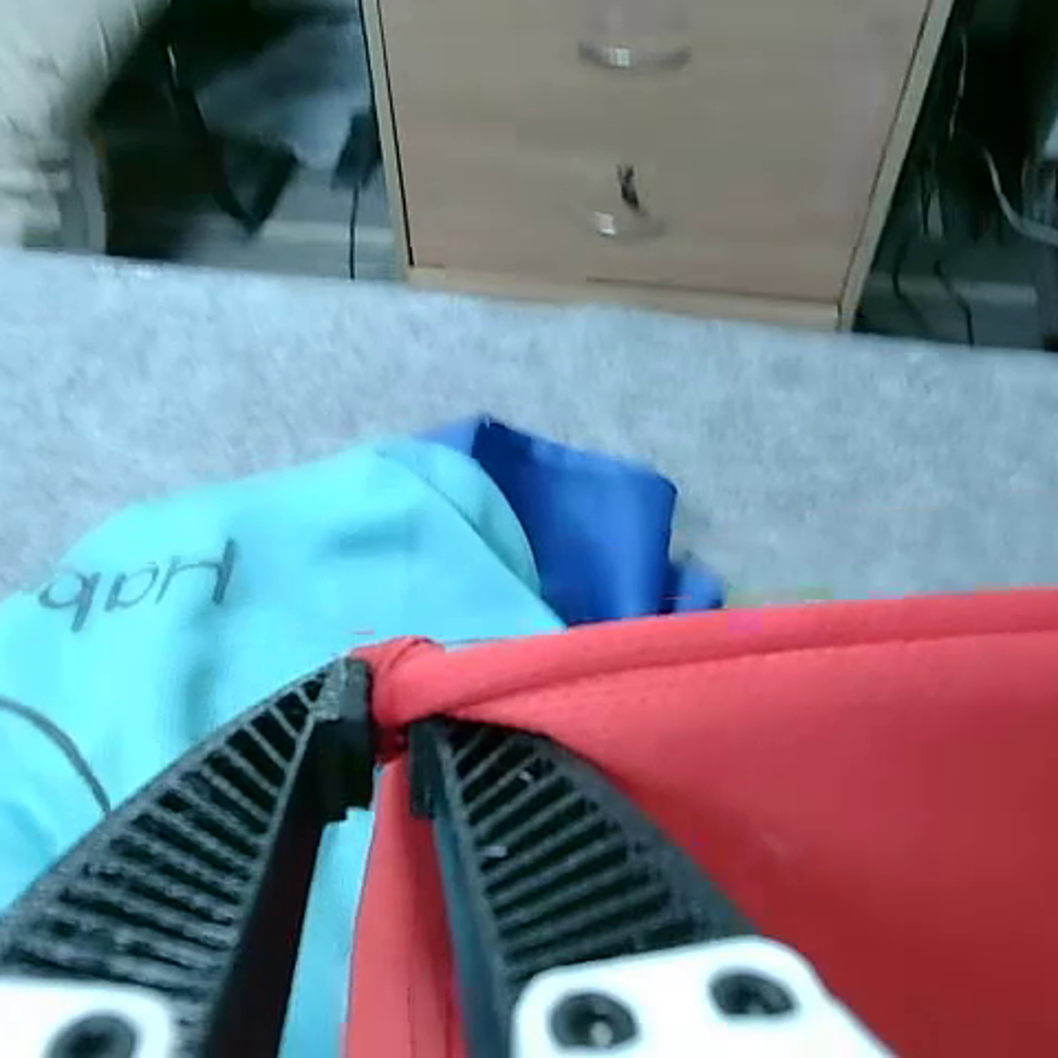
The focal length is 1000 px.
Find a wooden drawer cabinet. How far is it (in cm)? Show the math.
Position in the image: (646, 133)
Edges: (400, 163), (884, 163)
Size in pixels = 884 - 400 = 484 px
True size: about 44.8 cm
Distance = focal length * true size / size in pixels = 1000 * 44.8 / 484 = 92.6 cm
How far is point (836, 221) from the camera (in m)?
0.91
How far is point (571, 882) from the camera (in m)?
0.09
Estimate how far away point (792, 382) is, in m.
0.36
